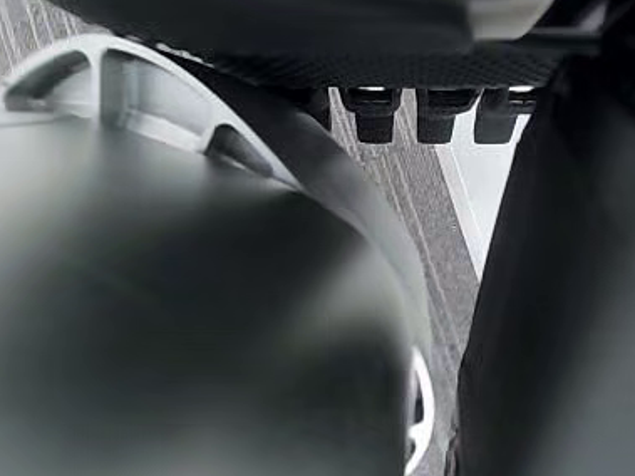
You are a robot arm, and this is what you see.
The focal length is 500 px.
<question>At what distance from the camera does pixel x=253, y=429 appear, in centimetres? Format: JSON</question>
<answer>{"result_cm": 6.6}</answer>
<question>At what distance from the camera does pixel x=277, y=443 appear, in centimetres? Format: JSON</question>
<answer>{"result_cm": 6.7}</answer>
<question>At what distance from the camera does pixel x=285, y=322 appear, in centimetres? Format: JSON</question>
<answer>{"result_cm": 7.6}</answer>
